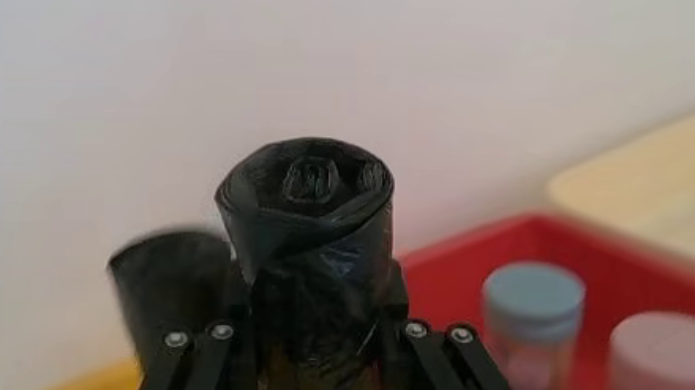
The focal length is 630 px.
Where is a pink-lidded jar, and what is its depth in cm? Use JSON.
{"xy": [673, 362], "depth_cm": 24.2}
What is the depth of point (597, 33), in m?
0.441
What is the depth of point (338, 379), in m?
0.159
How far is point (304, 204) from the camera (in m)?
0.148
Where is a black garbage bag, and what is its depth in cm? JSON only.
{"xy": [304, 204], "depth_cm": 14.8}
